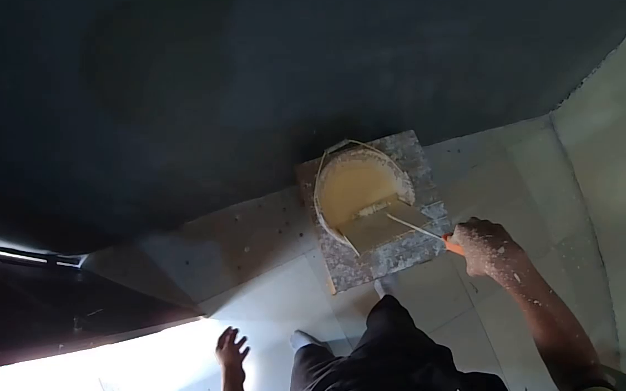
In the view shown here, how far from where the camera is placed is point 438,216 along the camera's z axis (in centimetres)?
111.1

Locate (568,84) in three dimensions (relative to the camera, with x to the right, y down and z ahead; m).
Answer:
(1.283, -0.581, 1.295)

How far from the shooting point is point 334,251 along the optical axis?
1095 mm

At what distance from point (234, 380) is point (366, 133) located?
0.839 metres

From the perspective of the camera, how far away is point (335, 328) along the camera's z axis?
1.435 metres

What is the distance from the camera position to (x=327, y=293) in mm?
1462

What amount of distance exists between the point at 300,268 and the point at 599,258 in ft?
5.684

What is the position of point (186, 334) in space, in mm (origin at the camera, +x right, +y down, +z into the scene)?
(-574, 623, 1374)

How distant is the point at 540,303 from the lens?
13.57 inches

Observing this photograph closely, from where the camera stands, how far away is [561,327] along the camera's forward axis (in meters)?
0.326

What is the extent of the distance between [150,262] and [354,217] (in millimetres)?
1094

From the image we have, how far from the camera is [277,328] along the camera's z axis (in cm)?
144.2

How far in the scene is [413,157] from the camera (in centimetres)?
114.3

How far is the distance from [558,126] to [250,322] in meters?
1.943

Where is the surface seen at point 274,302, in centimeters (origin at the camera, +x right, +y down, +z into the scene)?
(-17.4, 48.2, 148.7)

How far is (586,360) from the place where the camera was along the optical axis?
29.7 cm
